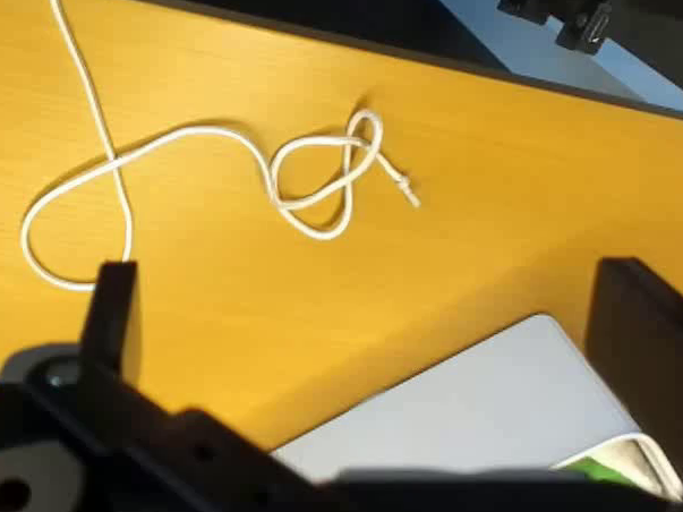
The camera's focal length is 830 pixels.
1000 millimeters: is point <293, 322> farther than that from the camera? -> No.
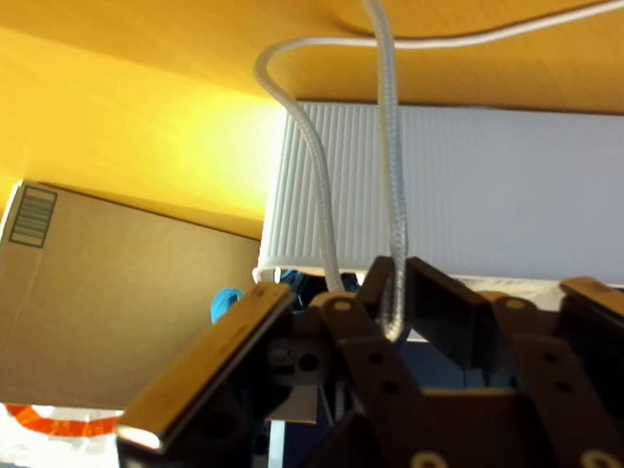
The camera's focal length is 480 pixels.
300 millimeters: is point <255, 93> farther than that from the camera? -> Yes.
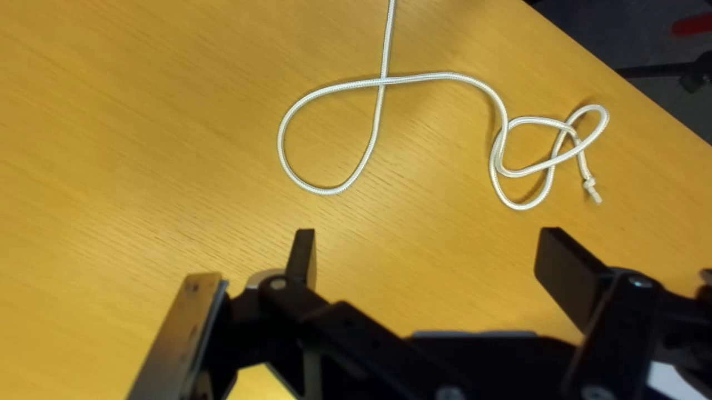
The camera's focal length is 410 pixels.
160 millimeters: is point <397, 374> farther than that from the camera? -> No.
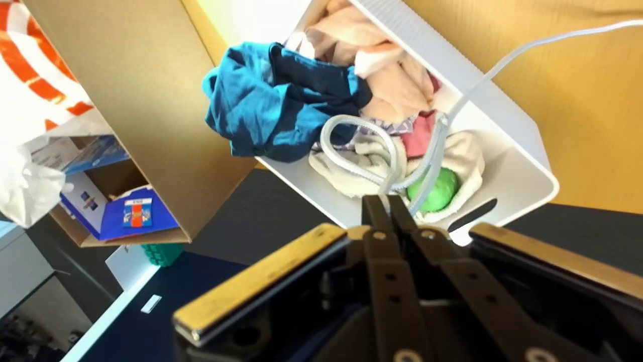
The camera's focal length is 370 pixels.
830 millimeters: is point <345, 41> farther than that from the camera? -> No.
